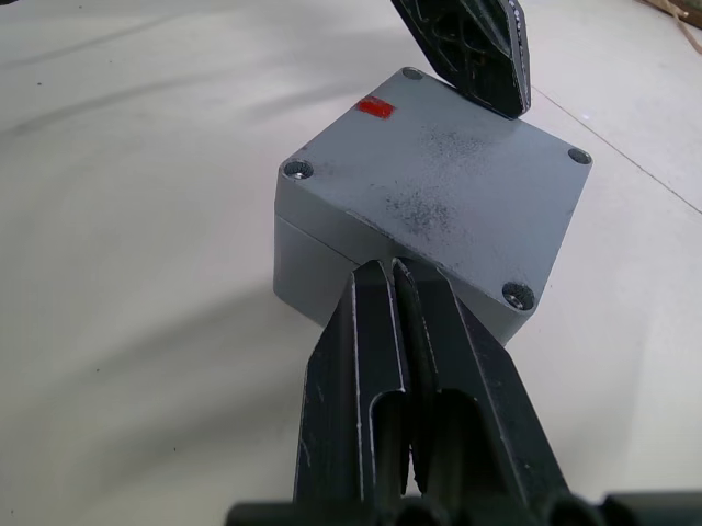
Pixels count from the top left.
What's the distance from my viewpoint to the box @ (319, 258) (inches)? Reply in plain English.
The z-distance from the camera to the box @ (319, 258) is 4.6 inches.
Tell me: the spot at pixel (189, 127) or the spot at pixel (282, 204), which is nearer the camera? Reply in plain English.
Between the spot at pixel (282, 204) and the spot at pixel (189, 127), the nearer to the camera turns out to be the spot at pixel (282, 204).
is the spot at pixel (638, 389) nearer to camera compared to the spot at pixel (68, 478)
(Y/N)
N
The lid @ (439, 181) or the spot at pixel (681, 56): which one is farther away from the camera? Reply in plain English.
In terms of distance to the camera, between the lid @ (439, 181) and the spot at pixel (681, 56) the larger belongs to the spot at pixel (681, 56).
